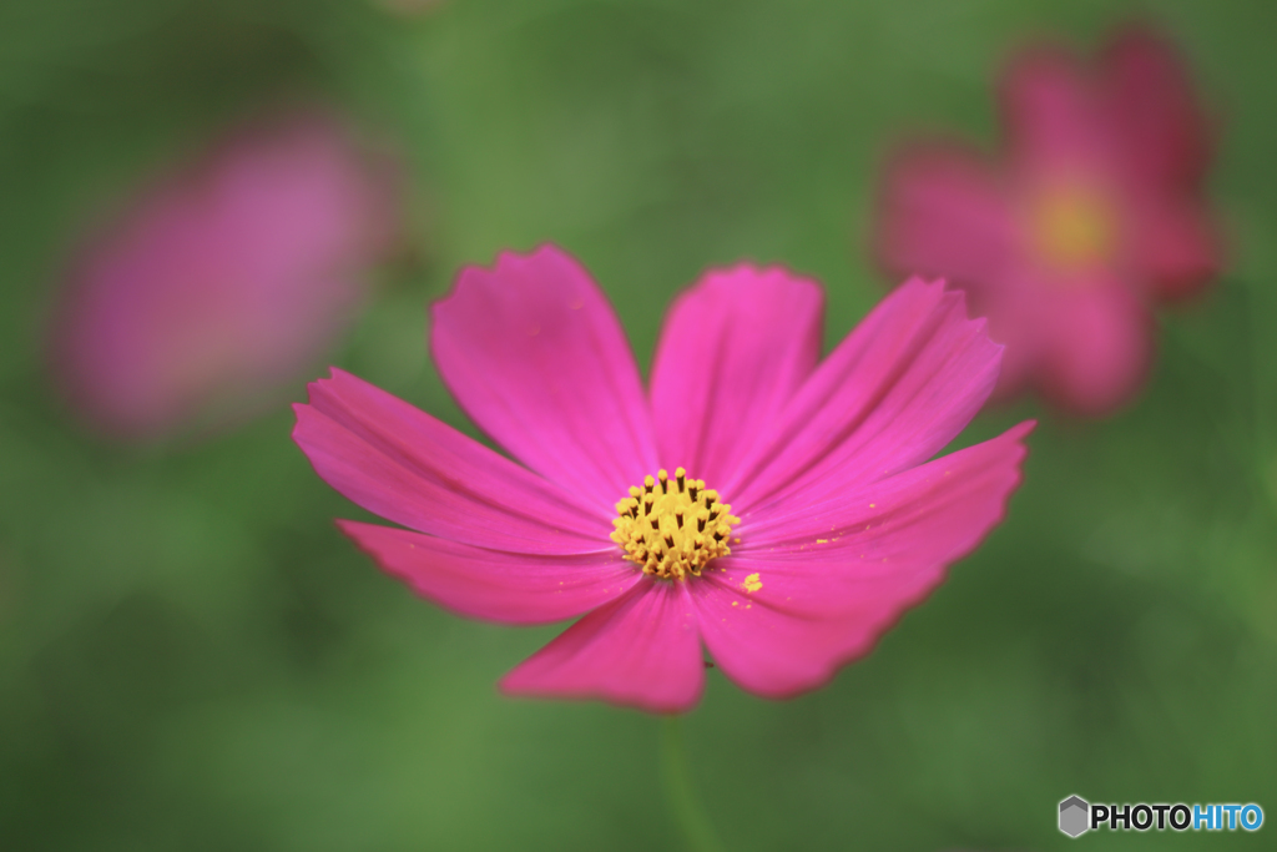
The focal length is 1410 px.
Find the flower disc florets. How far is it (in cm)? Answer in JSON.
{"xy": [674, 525], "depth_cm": 14.2}
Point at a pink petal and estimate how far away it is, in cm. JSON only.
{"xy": [848, 569], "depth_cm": 13.0}
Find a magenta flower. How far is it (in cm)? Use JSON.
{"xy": [733, 493], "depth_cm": 15.1}
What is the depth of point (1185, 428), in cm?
22.0
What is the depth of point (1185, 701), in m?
0.192
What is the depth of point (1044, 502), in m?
0.225
